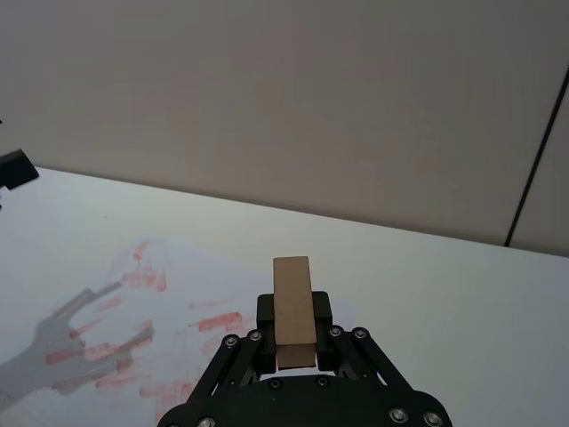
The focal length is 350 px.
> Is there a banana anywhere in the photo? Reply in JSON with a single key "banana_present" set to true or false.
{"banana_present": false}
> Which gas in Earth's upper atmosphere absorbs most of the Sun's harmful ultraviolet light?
Ozone absorbs most of the Sun's harmful ultraviolet light.
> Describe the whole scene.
A black gripper reaches in from the bottom of the view, holding a tan, rectangular block above a white surface. The surface has smudgy red marks and a grey shadow on the left, and a plain pale wall or panel stands behind it. Part of another dark object shows at the left edge.
> Tell me the distance from the viewpoint to the wood-coloured block located at (293, 308). [cm]
15.5 centimeters.
> Could you estimate how much farther the point at (406, 334) is from the camera than the point at (353, 352) in cm?
18.8 centimeters.
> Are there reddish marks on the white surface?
Yes, there are.
